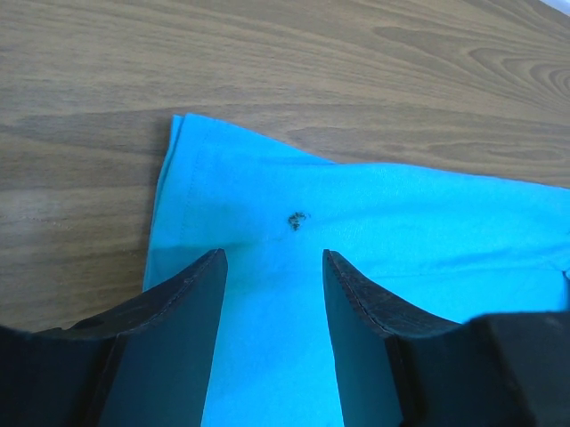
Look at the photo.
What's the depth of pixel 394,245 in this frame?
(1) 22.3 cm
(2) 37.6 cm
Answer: (1) 22.3 cm
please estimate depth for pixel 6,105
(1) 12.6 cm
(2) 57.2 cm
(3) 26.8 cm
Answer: (1) 12.6 cm
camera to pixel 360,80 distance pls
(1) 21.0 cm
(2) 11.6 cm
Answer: (1) 21.0 cm
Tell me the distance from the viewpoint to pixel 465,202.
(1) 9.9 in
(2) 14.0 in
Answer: (1) 9.9 in
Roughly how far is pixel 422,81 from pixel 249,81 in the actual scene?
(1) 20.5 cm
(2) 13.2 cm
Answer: (2) 13.2 cm
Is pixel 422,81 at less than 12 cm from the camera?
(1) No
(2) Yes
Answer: (1) No
